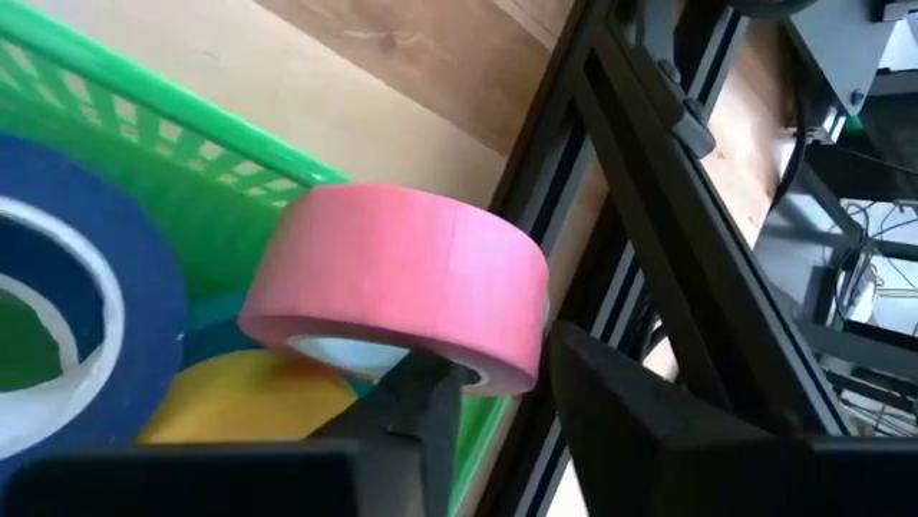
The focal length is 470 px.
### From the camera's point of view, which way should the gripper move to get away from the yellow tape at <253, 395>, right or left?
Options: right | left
right

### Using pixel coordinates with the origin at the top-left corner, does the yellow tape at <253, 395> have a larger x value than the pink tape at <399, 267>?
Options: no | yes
no

